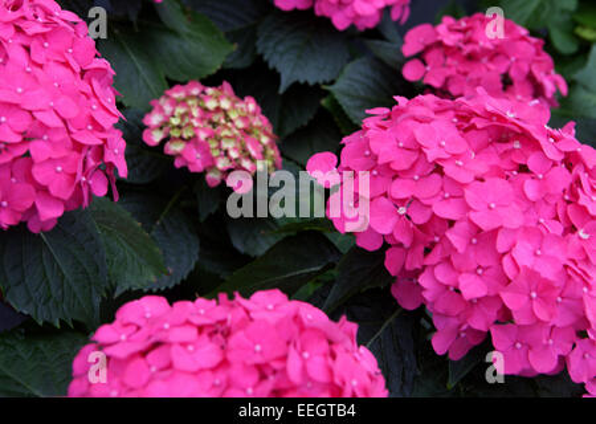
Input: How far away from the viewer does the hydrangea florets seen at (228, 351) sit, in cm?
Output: About 48.7 centimetres from the camera.
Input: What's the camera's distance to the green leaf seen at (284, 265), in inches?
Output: Estimated at 26.8 inches.
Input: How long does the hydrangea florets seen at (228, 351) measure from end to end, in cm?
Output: Looks like 14.4 centimetres.
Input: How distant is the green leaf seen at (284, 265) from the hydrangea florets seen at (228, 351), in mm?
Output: It comes to 198 millimetres.
